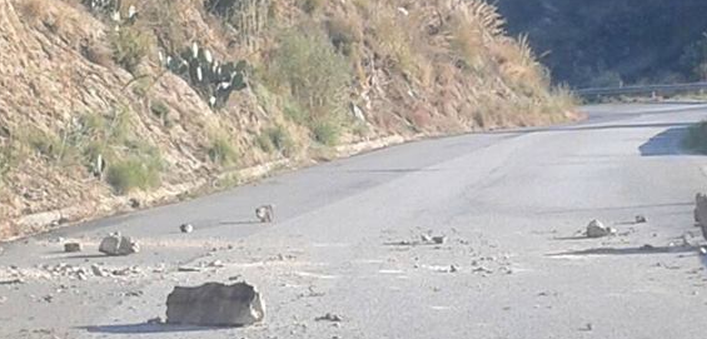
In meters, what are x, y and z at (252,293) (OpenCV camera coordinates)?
(-0.66, 0.81, 10.93)

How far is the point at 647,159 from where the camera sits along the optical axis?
28.5 m

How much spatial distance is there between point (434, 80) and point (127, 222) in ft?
96.2

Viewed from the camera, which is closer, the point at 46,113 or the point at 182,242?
the point at 182,242

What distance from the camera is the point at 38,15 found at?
2447 centimetres

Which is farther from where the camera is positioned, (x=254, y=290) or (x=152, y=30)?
(x=152, y=30)

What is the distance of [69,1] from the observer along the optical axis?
26.4m

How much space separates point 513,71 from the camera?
55.2 meters

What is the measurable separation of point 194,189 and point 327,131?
412 inches

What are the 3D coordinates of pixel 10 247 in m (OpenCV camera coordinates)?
(-3.26, 0.74, 15.80)

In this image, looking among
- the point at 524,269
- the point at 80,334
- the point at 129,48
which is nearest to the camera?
the point at 80,334

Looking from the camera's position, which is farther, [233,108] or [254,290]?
[233,108]

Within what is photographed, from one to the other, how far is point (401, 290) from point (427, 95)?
33361mm

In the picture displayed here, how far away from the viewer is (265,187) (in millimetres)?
23874

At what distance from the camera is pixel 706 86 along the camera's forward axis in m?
66.4

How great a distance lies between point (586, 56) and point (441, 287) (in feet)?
221

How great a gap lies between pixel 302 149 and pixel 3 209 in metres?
13.8

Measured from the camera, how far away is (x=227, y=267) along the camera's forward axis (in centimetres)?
1402

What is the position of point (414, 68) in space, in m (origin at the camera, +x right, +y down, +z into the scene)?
(1.67, -2.76, 45.57)

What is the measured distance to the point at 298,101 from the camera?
3423 centimetres

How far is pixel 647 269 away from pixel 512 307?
2.36 m

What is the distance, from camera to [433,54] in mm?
48374

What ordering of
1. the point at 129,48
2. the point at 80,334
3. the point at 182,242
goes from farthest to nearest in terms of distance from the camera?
the point at 129,48, the point at 182,242, the point at 80,334
